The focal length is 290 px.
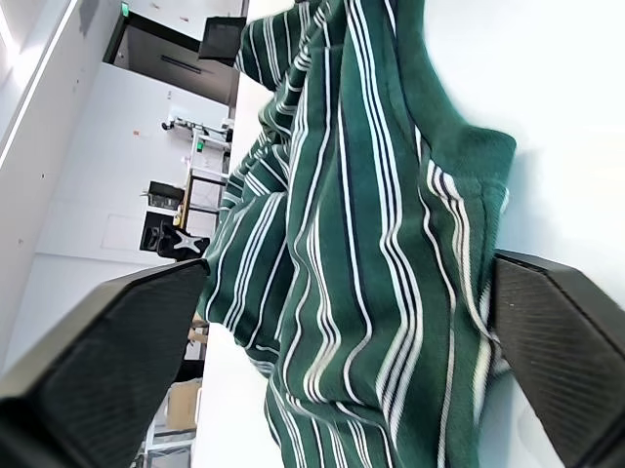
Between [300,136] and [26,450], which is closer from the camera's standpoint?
[26,450]

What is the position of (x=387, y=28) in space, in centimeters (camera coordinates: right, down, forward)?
(3.1, -11.0, 14.8)

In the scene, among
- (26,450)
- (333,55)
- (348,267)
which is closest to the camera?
(26,450)

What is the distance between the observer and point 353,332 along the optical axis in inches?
4.86

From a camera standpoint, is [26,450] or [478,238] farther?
[478,238]

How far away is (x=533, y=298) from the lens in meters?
0.066

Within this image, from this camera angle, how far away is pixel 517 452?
0.258 ft

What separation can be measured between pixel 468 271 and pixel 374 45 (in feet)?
0.405

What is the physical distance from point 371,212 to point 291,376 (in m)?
0.093

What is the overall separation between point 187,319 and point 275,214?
0.428 feet

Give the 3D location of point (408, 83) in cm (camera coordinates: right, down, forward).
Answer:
(3.7, -7.4, 13.2)

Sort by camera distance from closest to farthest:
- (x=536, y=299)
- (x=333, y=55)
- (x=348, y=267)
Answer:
(x=536, y=299)
(x=348, y=267)
(x=333, y=55)

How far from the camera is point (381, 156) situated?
0.131m

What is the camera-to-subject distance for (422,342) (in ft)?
0.323

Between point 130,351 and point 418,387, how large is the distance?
0.269ft

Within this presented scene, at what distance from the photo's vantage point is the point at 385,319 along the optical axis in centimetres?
11.3

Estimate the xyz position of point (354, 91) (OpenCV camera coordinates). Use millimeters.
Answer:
(15, -79, 147)

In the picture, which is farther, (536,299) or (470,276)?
(470,276)

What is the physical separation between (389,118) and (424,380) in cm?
10.9

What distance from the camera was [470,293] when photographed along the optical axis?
9.3cm

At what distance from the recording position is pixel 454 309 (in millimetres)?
95

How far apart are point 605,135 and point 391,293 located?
76mm

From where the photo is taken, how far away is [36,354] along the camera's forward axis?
0.164ft
